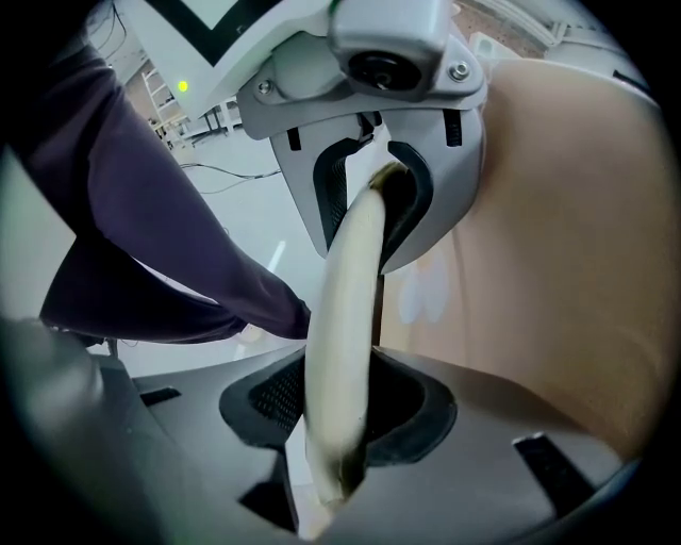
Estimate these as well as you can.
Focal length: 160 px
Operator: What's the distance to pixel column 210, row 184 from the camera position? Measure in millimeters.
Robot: Approximately 1171 millimeters
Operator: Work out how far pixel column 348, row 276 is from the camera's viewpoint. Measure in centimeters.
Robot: Approximately 8.8 centimeters
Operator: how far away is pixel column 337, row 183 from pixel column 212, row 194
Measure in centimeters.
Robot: Approximately 163.7 centimeters
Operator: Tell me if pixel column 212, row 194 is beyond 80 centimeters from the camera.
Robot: Yes
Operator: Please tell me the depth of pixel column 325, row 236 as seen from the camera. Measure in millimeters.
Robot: Approximately 126 millimeters
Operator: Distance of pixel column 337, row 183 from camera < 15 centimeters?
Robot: Yes
